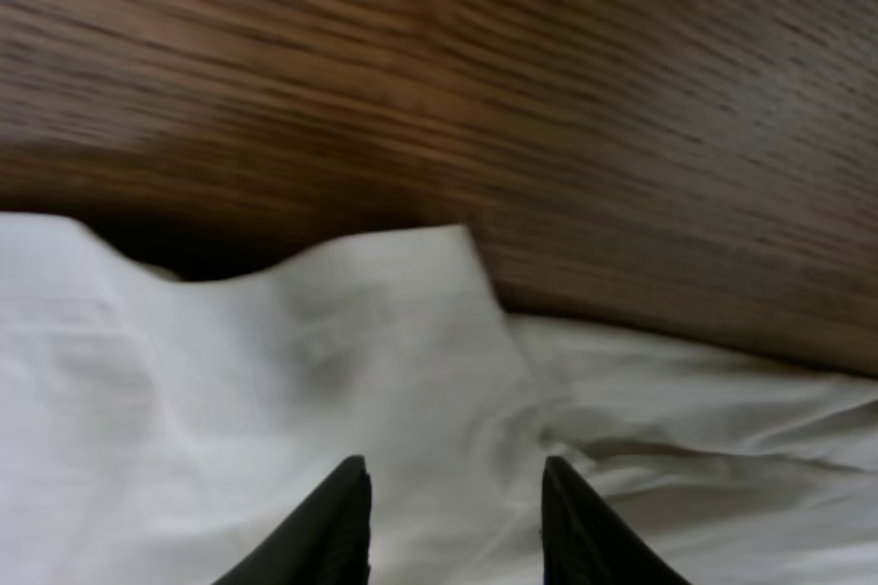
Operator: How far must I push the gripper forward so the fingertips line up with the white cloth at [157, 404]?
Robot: 29mm
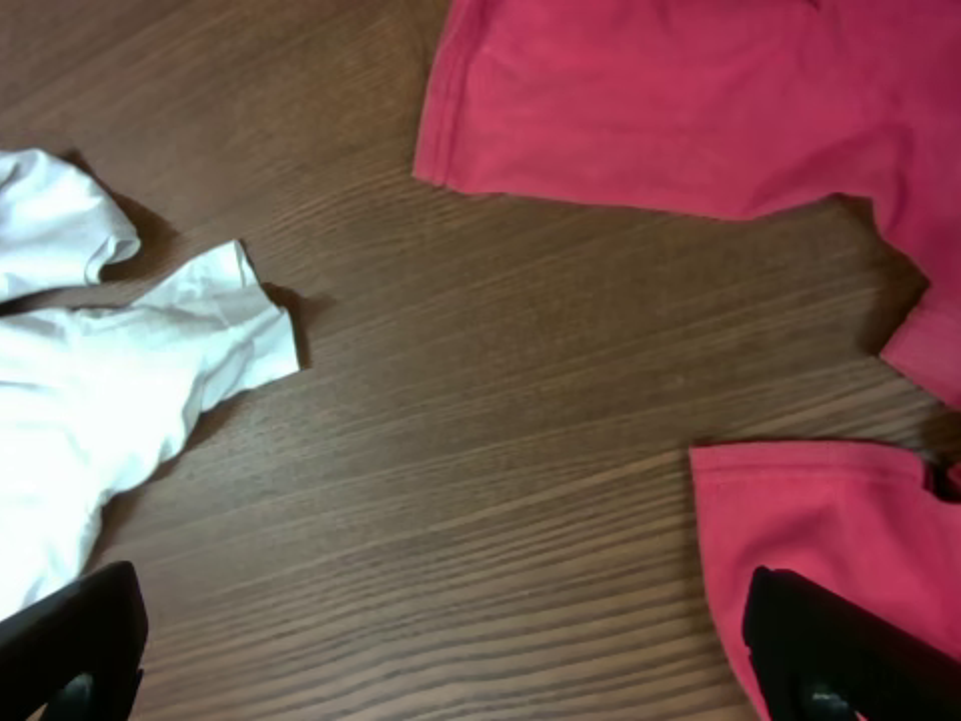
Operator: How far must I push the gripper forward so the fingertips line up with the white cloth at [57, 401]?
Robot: 210mm
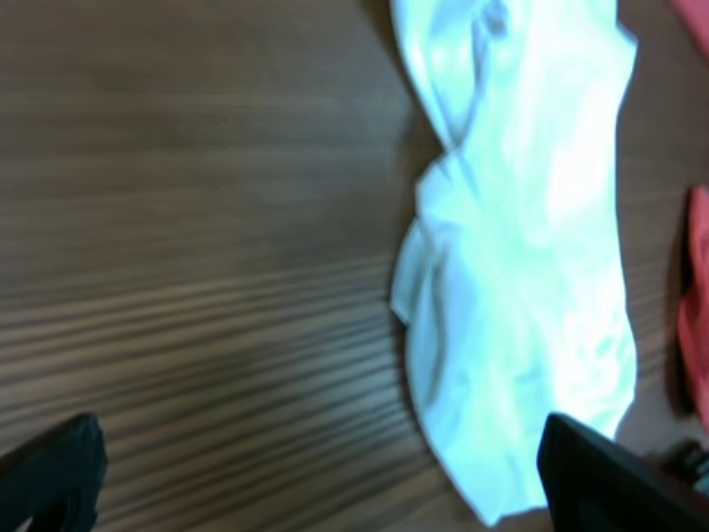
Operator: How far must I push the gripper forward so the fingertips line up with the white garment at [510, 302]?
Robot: 150mm
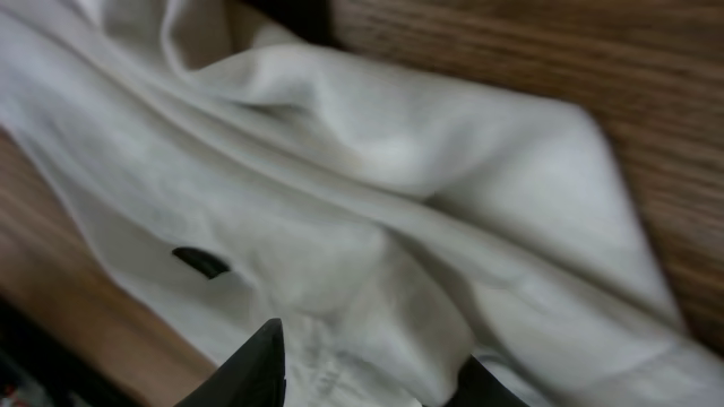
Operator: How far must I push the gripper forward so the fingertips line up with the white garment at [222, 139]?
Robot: 35mm
